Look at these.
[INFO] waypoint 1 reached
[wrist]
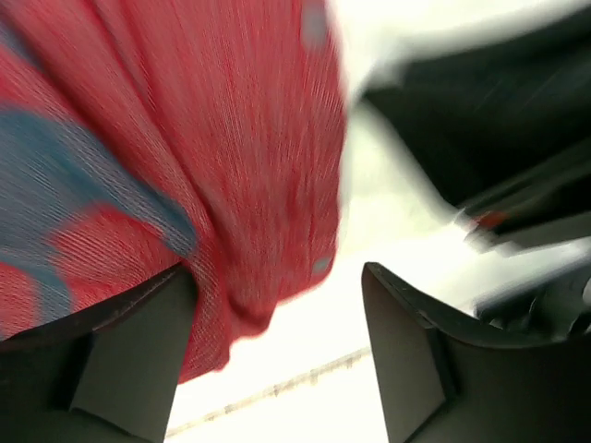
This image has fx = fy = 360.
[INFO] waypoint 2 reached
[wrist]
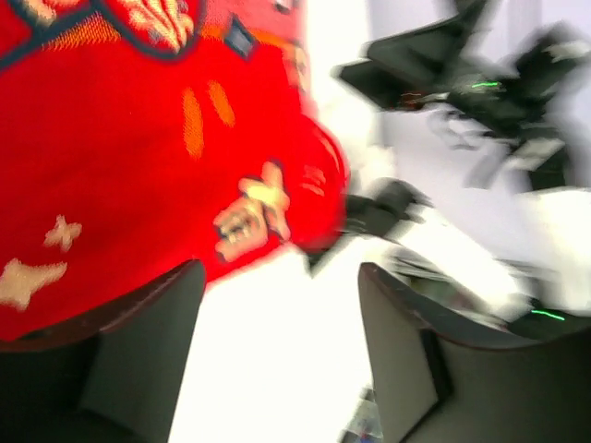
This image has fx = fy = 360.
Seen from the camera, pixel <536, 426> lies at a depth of 45 millimetres.
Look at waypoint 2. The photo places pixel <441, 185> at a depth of 795 millimetres.
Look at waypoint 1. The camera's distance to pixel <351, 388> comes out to 417 millimetres.
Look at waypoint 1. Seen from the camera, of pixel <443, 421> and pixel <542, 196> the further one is pixel <542, 196>.
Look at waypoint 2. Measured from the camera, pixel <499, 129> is 401 millimetres away.
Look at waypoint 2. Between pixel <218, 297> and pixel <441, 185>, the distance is 590 millimetres.
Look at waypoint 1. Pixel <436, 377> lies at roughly 72 millimetres from the camera.
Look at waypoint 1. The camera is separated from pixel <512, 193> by 125 millimetres.
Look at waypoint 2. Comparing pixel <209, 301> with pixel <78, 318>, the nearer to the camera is pixel <78, 318>.
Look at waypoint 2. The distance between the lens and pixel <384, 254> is 813 millimetres.
